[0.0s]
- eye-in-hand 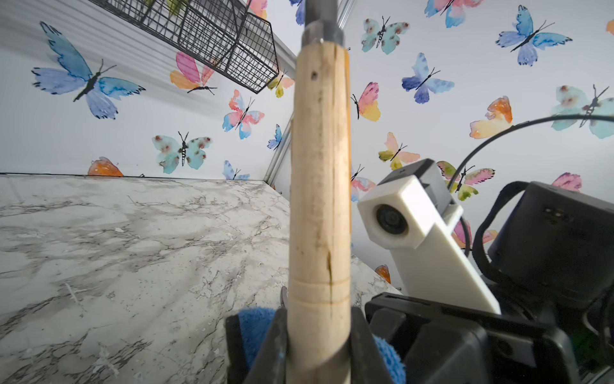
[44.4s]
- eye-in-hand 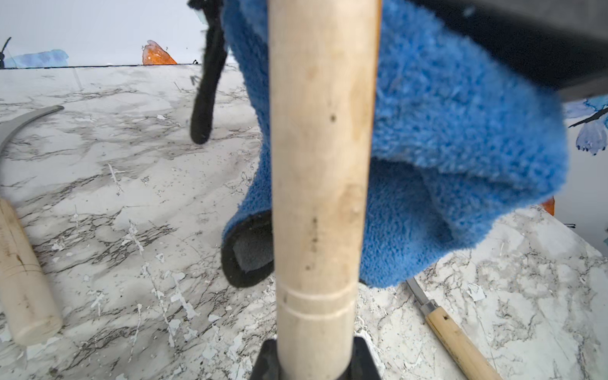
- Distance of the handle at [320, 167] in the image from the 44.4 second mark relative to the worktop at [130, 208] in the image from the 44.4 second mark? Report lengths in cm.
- Around 28 cm, point to point.
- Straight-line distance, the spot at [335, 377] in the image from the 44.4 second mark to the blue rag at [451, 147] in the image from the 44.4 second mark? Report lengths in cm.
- Estimated: 6 cm.
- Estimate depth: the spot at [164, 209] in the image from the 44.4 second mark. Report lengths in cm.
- 27 cm.
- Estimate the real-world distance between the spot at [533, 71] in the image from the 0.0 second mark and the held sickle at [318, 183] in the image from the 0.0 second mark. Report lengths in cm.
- They're about 78 cm apart.
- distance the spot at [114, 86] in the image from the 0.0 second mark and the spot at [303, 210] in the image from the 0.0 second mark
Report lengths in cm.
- It's about 51 cm.
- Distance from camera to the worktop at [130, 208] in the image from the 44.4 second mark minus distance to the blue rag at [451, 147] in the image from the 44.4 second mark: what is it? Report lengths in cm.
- Roughly 20 cm farther from the camera.
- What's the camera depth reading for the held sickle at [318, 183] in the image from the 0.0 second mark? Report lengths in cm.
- The camera is 7 cm from the held sickle at [318, 183] in the image from the 0.0 second mark.
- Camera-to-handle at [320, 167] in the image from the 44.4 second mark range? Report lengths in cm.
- Close to 5 cm.
